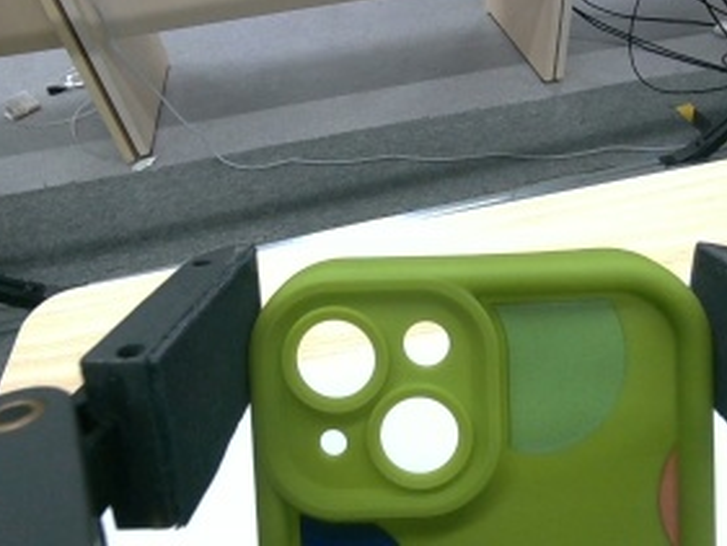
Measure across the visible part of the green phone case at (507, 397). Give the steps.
Actual size ≈ 7.0 cm
Endpoints: (252, 397), (710, 397)
Size in pixels = 710 − 252 = 458 px
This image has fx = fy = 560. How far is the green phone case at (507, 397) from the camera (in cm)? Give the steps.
Depth = focal length × actual size / size in pixels = 560 × 7.0 / 458 = 8.6 cm
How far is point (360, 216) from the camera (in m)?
1.342
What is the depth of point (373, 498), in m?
0.084
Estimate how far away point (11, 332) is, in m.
1.155
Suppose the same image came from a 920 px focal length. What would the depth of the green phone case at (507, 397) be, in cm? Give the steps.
Depth = focal length × actual size / size in pixels = 920 × 7.0 / 458 = 14.1 cm
